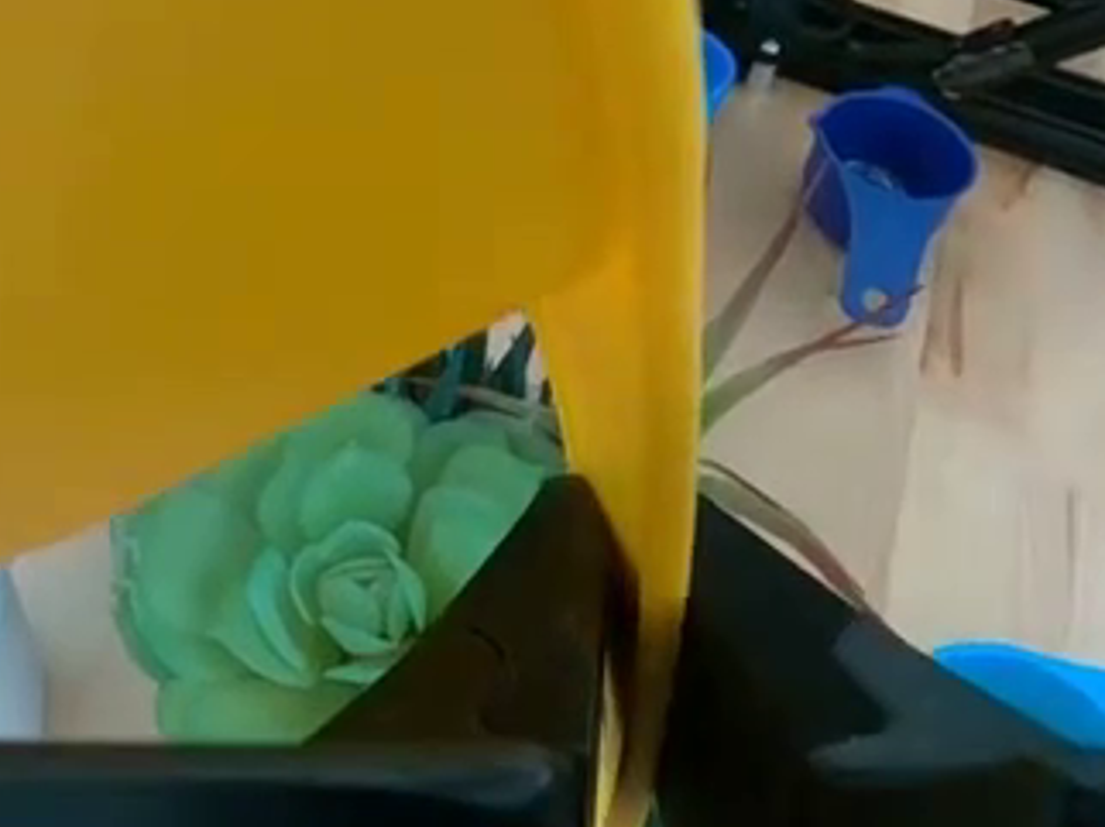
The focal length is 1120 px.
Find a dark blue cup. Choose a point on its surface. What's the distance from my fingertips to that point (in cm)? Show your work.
Where the fingertips would meet: at (607, 515), depth ≈ 11.0 cm
Dark blue cup: at (893, 166), depth ≈ 54.8 cm
Forward = object depth - fingertip depth = 54.8 - 11.0 = 43.8 cm
Right of the fingertips ≈ 18.3 cm
Down from the fingertips ≈ -9.6 cm
Total distance = sqrt(forward^2 + right^2 + down^2) = sqrt(43.8^2 + 18.3^2 + (-9.6)^2) = 48.4 cm
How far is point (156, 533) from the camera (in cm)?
21.5
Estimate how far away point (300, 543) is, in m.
0.22
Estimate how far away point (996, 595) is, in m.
0.42
